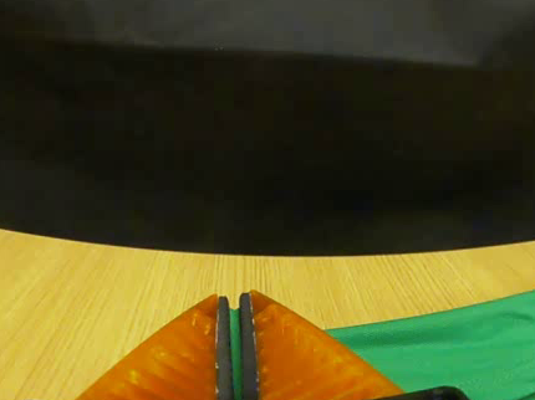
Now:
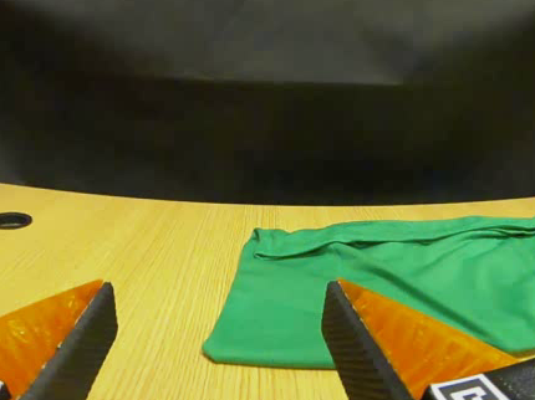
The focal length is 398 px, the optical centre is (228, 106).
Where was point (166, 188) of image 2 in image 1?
[86, 222]
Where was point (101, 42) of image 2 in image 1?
out of view
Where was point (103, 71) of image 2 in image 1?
out of view
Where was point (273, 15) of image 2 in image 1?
out of view
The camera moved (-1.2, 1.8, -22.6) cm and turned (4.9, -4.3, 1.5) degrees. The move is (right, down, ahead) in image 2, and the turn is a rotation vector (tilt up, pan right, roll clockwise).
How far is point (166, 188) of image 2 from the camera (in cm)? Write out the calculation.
In image 1: (86, 222)
Lens distortion: too large to triangulate
Depth: about 55.7 cm
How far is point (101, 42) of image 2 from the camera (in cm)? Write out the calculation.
In image 1: out of view, so can't triangulate
Depth: about 54.6 cm
